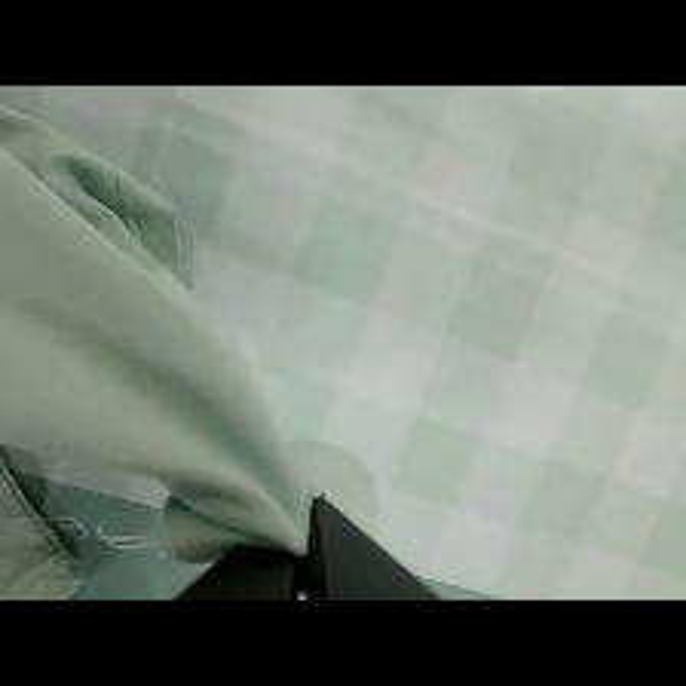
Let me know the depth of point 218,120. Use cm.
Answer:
29.2 centimeters
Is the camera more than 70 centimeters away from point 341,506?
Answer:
no
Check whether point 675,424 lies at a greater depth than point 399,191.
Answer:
yes
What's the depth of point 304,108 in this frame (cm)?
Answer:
29.9 centimeters
